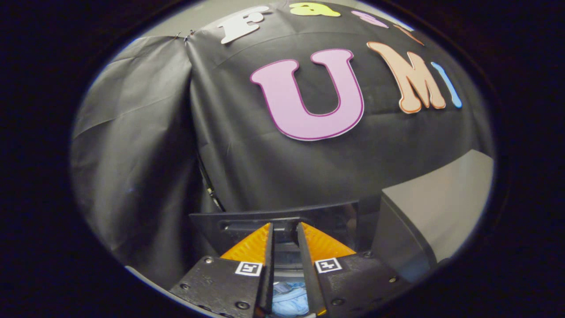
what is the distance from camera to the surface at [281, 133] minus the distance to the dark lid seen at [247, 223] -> by 0.182 m
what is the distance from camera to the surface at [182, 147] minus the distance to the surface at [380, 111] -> by 0.071 m
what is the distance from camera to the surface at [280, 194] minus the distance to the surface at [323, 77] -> by 0.125 m
